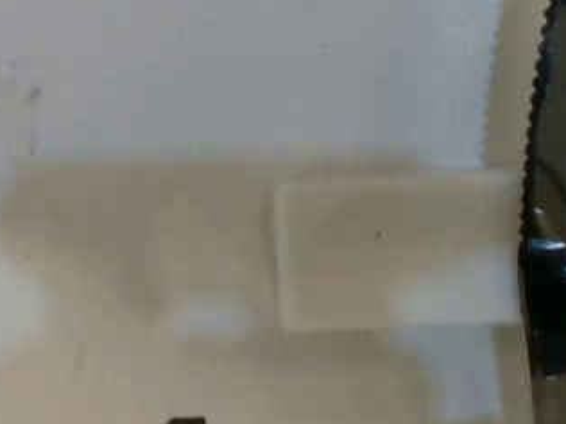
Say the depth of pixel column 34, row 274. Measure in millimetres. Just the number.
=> 240
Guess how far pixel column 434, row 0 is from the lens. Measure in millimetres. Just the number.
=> 225
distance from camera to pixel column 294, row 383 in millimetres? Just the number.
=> 235
